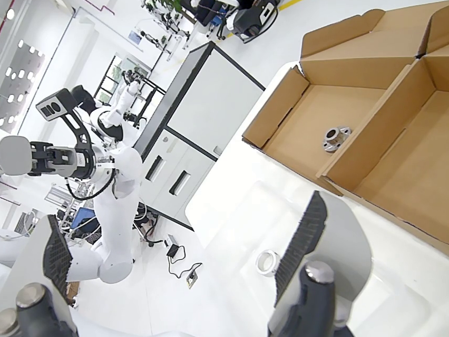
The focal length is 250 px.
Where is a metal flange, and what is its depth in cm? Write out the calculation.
Location: (335, 136)
Edge pixels: (324, 149), (342, 127)
Size in the image = sqrt((342 - 324)**2 + (149 - 127)**2) = 28 px
Physical size ~ 5.0 cm
Depth = focal length * physical size / size in the image = 250 * 5.0 / 28 = 44.6 cm
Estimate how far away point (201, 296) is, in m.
1.818
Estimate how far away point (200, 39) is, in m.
3.810
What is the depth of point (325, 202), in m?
0.094
